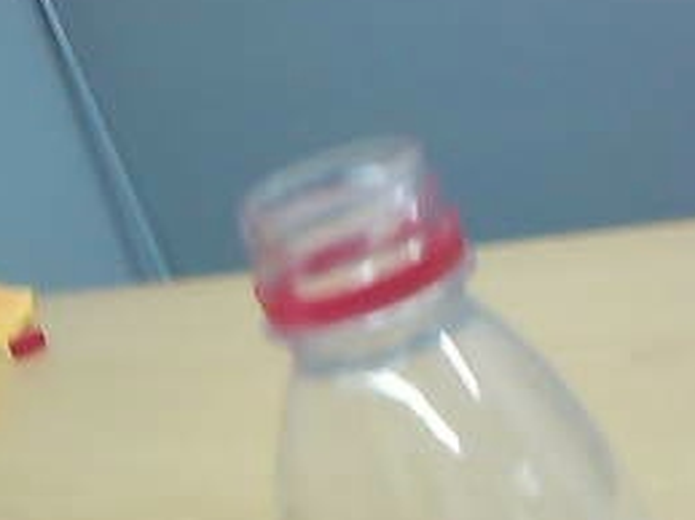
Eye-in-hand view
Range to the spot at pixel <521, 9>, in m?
Its depth is about 2.123 m.

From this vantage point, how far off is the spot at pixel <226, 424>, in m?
0.741 m or so.

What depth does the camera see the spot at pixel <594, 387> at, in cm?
Maybe 62.5 cm.

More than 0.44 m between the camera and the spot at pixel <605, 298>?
yes

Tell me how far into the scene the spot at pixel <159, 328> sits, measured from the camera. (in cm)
I'd say 99.7 cm.

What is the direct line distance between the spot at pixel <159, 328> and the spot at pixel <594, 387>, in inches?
About 18.3 in apart.

